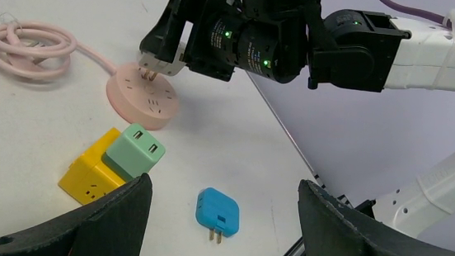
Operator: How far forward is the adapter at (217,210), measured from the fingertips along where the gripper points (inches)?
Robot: 5.2 in
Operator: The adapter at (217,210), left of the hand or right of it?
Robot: left
